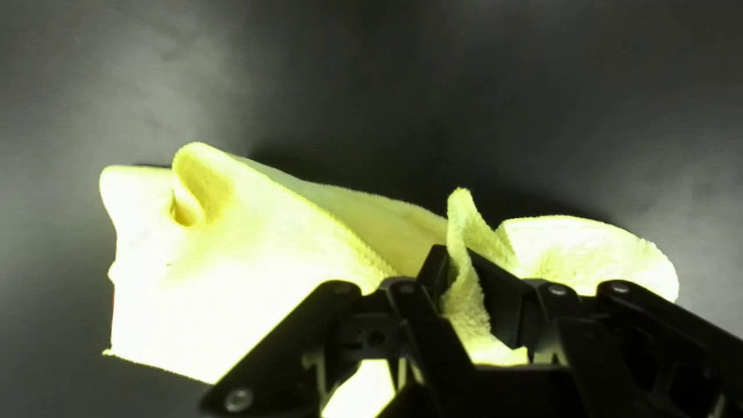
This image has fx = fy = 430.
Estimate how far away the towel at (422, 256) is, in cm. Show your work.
Actual size ≈ 33.0 cm
Edge pixels: (111, 265), (659, 250)
Size in pixels = √((659 - 111)² + (265 - 250)²) = 548 px
Depth = focal length · actual size / size in pixels = 430 · 33.0 / 548 = 25.9 cm
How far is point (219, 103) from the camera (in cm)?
26.9
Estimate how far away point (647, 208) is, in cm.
23.5
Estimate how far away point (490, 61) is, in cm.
23.5
